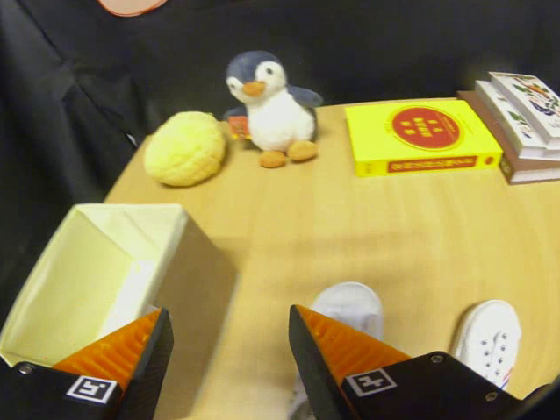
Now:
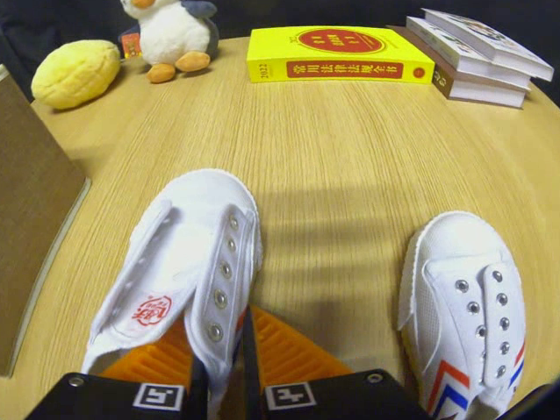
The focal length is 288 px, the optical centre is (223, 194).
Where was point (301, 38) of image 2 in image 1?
[394, 125]
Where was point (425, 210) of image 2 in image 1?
[477, 296]
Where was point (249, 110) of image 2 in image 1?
[362, 210]
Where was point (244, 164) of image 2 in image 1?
[364, 263]
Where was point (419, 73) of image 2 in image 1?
[489, 161]
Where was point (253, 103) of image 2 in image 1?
[363, 202]
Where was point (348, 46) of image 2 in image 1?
[434, 136]
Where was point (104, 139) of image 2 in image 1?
[239, 231]
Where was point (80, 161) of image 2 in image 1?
[224, 252]
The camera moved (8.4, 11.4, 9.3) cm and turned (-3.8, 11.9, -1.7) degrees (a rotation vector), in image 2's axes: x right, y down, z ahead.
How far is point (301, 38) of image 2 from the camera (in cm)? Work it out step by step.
Match in image 1: (394, 125)
Lens distortion: too large to triangulate
Estimated depth ≈ 36.7 cm
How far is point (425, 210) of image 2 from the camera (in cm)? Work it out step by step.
Match in image 1: (477, 296)
Lens distortion: too large to triangulate
Estimated depth ≈ 18.8 cm
